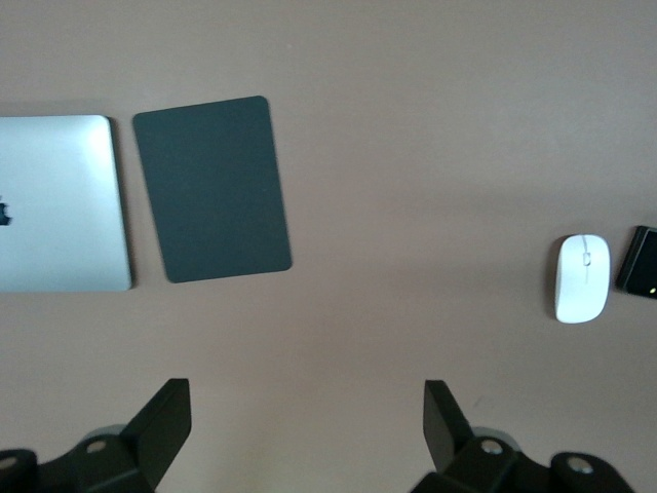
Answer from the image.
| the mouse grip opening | 6.3 centimeters |
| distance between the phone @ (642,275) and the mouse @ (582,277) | 8.0 centimeters |
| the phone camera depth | 48.1 centimeters |
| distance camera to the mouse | 47.1 centimeters |
